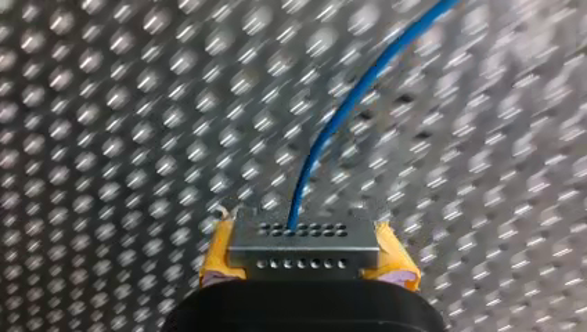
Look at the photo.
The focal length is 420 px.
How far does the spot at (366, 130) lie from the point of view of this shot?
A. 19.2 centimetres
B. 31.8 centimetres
A. 19.2 centimetres
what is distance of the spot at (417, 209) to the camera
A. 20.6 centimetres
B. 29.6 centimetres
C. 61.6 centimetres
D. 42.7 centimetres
A. 20.6 centimetres
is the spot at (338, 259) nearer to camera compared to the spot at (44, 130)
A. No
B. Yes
B. Yes
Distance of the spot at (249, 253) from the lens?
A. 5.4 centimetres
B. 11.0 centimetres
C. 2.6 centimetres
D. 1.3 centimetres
B. 11.0 centimetres
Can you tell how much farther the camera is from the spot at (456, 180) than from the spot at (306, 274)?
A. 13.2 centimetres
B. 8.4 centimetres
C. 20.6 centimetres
B. 8.4 centimetres
